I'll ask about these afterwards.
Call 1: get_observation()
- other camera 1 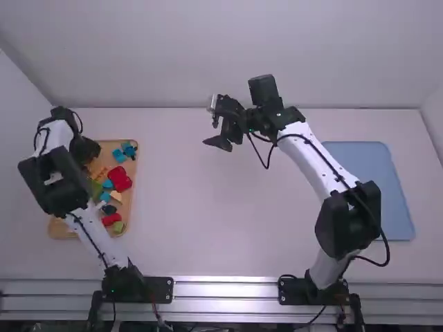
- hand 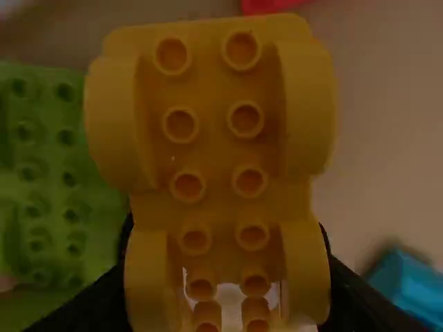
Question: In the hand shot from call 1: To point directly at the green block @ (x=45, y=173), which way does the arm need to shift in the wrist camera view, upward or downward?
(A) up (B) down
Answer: (A)

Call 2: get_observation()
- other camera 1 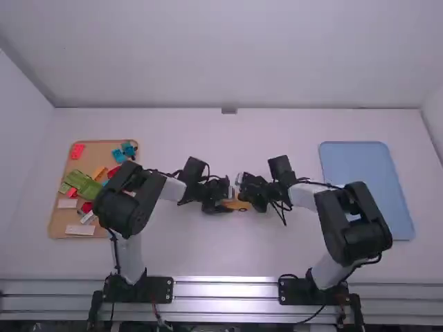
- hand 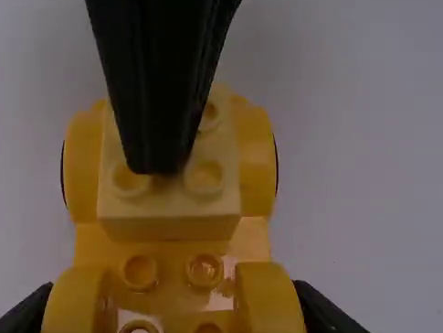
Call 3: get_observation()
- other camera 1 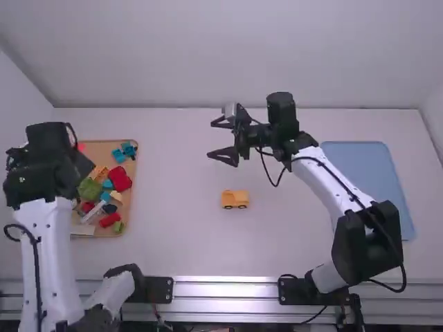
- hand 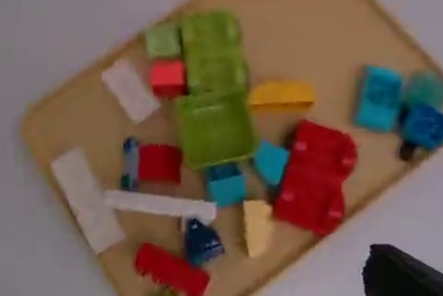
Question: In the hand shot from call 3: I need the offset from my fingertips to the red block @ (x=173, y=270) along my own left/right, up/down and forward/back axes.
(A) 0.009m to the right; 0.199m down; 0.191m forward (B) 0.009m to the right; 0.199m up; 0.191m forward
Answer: (A)

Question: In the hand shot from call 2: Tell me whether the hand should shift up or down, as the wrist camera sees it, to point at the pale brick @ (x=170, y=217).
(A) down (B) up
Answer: (B)

